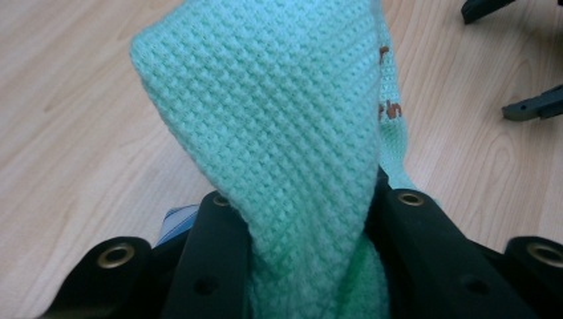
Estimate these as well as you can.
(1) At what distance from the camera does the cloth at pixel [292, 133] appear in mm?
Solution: 69 mm
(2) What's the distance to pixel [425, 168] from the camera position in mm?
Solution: 202 mm
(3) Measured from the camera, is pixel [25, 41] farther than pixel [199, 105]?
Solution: Yes
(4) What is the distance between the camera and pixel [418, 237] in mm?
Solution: 63 mm
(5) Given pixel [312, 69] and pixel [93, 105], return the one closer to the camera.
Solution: Pixel [312, 69]
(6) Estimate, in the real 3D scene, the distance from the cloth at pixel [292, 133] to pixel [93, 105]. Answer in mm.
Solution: 200 mm
